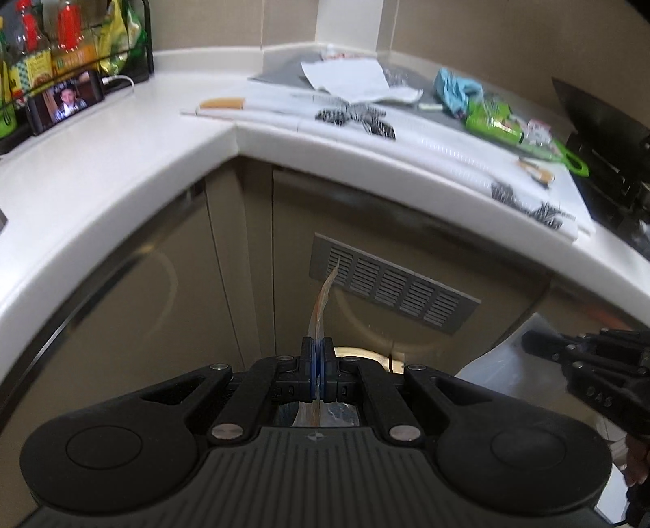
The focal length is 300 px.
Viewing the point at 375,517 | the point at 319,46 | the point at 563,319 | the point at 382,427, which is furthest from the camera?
the point at 319,46

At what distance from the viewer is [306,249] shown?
41.1 centimetres

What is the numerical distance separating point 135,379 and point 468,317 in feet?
1.384

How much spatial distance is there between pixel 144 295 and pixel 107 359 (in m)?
0.079

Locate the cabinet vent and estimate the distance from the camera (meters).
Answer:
[390, 284], 0.392 meters

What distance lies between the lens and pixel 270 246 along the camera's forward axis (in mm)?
438

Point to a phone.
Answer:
(63, 102)

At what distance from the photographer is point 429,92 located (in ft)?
1.523

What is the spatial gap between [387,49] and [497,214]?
612mm

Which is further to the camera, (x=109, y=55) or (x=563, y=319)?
(x=109, y=55)

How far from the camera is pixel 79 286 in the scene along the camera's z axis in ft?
0.632

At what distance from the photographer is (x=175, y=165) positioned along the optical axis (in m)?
0.242

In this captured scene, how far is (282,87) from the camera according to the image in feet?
1.226

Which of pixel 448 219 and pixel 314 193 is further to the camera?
pixel 314 193

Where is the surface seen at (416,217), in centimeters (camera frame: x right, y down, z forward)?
(9.7, -5.8, 30.5)

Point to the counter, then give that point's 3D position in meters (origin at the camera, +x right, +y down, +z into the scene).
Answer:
(122,170), at (-0.183, -0.094, 0.225)

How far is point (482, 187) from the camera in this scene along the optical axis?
0.237m

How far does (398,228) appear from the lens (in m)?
0.326

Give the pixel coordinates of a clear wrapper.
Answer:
(323,301)

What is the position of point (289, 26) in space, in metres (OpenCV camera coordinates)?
(-0.065, -0.487, 0.454)

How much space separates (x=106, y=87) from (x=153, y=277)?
471mm
